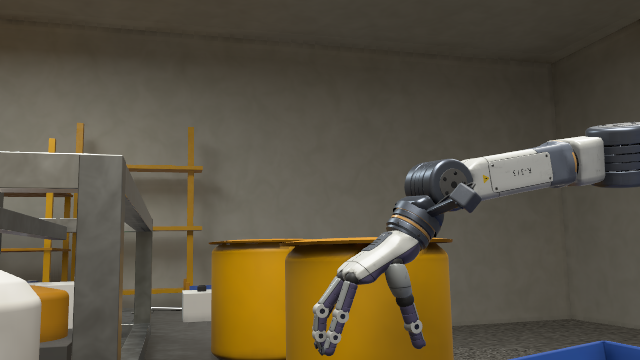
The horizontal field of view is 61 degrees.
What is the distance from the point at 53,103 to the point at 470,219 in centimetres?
644.1

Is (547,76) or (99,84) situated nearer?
(99,84)

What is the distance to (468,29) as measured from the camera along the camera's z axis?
8.107 metres

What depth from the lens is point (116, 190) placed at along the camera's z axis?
2.615 feet

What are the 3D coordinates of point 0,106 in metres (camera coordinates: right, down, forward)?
(-4.236, -0.975, 7.265)

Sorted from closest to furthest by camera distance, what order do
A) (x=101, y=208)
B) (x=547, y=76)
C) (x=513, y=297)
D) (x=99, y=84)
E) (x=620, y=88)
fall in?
(x=101, y=208) < (x=99, y=84) < (x=620, y=88) < (x=513, y=297) < (x=547, y=76)

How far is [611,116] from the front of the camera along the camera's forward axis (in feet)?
27.368

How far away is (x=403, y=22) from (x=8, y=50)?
5428 mm

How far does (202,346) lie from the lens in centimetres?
183.4

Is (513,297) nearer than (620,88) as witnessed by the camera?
No

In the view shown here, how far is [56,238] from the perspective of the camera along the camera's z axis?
1879mm

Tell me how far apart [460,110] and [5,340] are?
875.2cm

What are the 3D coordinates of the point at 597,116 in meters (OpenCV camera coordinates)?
(4.364, -0.999, 8.616)

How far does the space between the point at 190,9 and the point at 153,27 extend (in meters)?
0.857

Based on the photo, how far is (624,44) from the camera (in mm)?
8122

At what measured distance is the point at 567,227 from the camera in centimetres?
923.1

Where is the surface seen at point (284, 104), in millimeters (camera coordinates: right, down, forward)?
(-538, -1144, 8300)

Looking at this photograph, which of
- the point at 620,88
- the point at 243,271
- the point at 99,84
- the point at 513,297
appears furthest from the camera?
the point at 513,297

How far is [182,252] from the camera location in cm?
762.2

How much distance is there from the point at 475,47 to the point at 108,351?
8863 mm

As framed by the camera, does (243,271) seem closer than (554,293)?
Yes

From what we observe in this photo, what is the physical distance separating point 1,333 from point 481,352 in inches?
239.95

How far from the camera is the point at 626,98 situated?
807.1 centimetres
